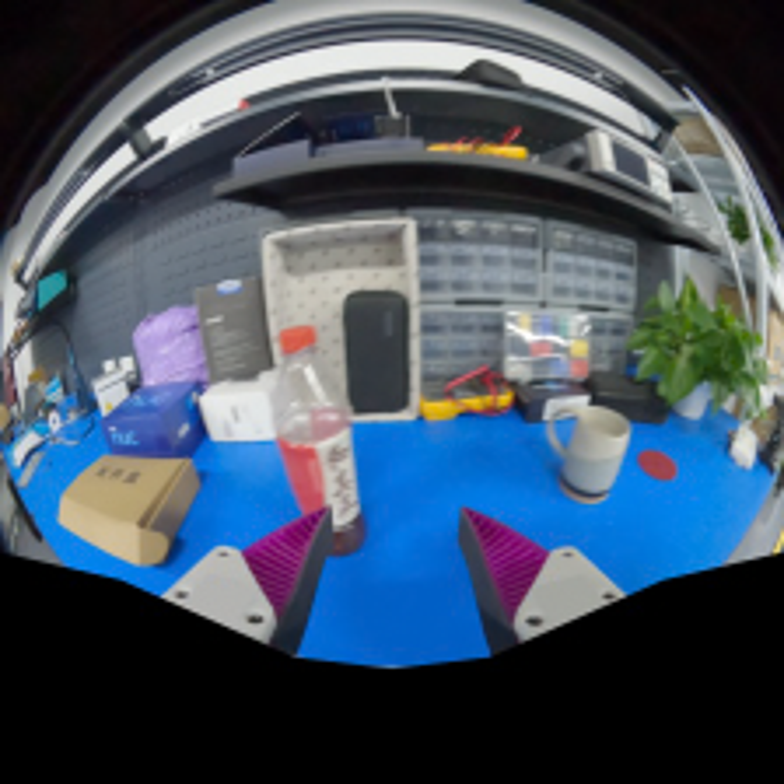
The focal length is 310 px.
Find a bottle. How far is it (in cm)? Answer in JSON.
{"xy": [313, 418], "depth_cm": 22.3}
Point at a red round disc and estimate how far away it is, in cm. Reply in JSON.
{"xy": [649, 460], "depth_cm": 35.8}
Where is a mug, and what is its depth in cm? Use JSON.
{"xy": [593, 453], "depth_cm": 29.1}
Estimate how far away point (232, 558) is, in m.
0.085
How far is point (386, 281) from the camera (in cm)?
52.5
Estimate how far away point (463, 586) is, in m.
0.242
